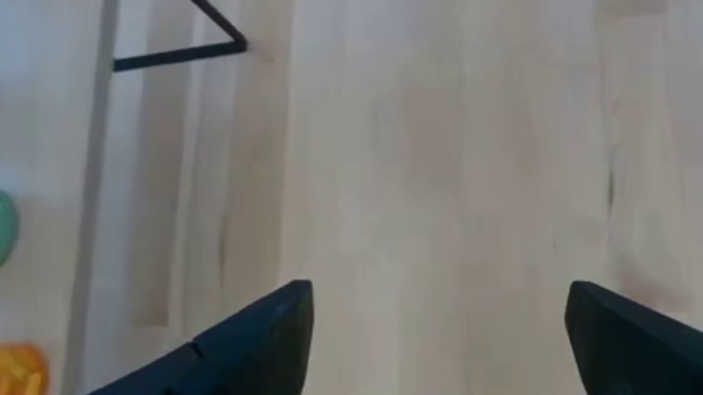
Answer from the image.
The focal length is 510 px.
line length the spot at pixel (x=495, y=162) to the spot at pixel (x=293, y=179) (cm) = 15
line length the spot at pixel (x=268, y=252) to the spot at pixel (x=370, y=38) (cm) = 19
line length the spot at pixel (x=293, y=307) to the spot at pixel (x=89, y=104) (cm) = 24
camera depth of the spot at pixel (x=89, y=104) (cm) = 28
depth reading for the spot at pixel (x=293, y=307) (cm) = 9
